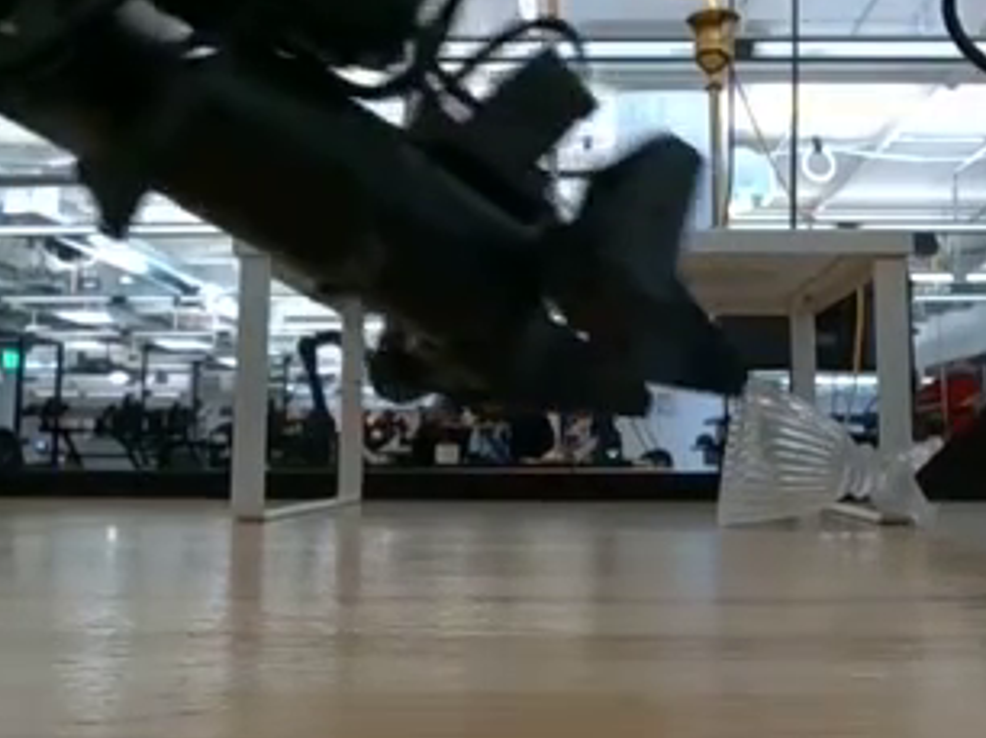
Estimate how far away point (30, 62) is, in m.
0.308
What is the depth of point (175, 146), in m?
0.300
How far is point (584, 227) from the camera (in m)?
0.287
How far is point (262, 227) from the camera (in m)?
0.317
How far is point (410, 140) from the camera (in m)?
0.331
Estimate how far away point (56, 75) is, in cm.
31.3
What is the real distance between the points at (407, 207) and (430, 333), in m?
0.046
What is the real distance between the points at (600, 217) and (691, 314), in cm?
8.1
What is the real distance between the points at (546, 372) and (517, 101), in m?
0.107
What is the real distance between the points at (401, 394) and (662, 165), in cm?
17.1
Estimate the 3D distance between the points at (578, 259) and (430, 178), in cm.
7.3
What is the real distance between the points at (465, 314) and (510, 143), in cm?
6.0
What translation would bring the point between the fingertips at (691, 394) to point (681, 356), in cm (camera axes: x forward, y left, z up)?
-5.0, 0.9, 1.5
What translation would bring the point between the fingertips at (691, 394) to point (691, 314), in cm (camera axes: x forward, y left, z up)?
-4.6, 0.5, 2.9
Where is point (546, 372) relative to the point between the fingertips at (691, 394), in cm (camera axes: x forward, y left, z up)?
0.7, 5.5, 0.8
